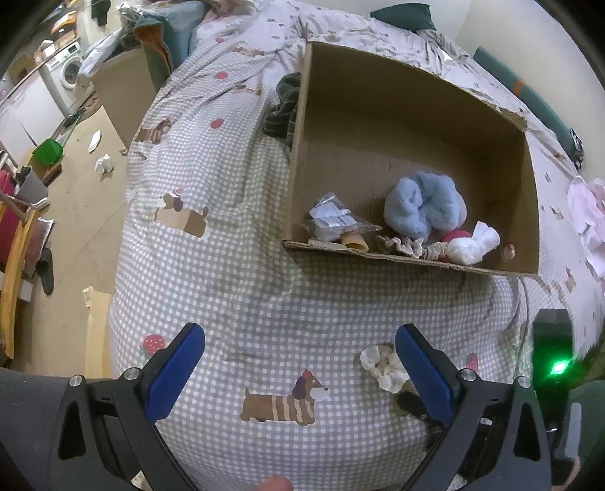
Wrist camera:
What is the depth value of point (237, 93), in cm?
32.7 cm

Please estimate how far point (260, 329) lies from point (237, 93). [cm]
38.6 cm

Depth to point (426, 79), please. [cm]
15.4 cm

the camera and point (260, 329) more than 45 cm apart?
nope

